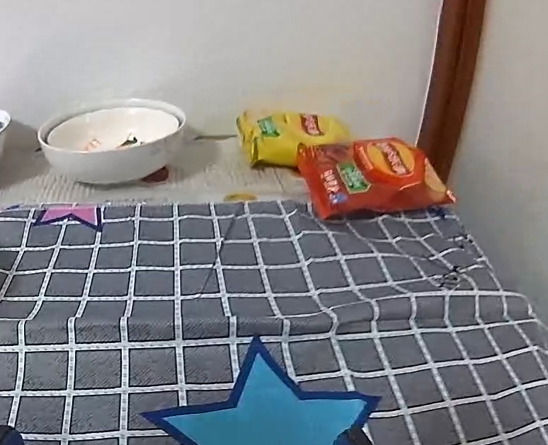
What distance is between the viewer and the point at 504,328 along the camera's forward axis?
0.40 m

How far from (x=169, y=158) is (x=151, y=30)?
0.716ft

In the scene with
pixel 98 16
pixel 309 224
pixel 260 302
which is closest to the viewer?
pixel 260 302

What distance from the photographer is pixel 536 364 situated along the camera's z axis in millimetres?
357

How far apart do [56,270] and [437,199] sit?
45.7 centimetres

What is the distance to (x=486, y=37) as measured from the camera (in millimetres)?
615

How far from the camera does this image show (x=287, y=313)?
37.6 cm

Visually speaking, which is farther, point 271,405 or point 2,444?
point 271,405

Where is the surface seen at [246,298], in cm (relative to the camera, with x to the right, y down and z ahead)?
(-2.4, 6.8, 39.1)

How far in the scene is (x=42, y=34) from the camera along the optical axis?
536 mm

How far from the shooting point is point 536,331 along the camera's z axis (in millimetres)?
400

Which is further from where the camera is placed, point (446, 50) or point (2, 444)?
point (446, 50)

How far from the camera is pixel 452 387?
33.1 centimetres

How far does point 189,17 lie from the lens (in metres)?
0.59

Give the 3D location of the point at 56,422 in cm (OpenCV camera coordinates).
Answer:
(-15.2, 13.9, 25.6)

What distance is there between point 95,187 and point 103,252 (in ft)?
0.46

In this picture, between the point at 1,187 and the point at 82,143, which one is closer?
the point at 1,187

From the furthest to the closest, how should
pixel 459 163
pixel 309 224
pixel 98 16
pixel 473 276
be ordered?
pixel 459 163 > pixel 98 16 > pixel 309 224 > pixel 473 276

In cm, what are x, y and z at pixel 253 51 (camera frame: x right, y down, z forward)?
(-2.1, -26.5, 64.2)

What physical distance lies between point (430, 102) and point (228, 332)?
60.1cm

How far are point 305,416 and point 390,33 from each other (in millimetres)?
619

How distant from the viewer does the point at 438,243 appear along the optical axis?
0.50 m

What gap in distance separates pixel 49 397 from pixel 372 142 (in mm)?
477
